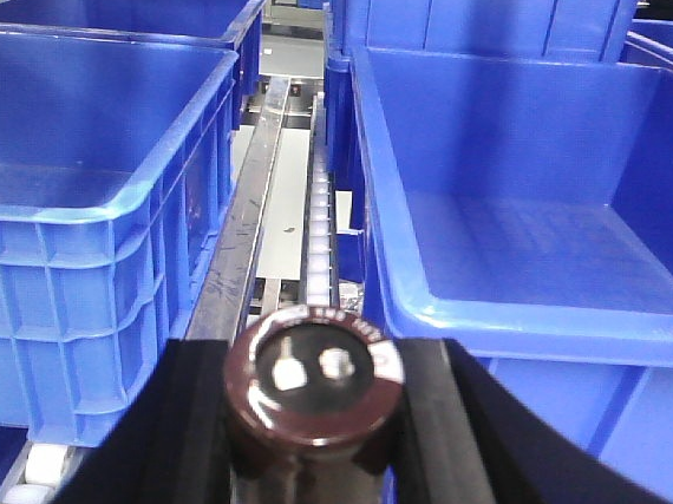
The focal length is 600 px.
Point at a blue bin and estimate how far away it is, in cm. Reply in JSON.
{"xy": [83, 188], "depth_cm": 65.9}
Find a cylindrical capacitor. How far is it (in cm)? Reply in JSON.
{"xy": [312, 374], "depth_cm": 8.9}
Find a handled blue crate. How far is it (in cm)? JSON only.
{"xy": [91, 8], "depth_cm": 98.0}
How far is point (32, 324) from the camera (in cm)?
31.3
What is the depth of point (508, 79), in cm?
62.4
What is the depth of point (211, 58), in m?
0.63
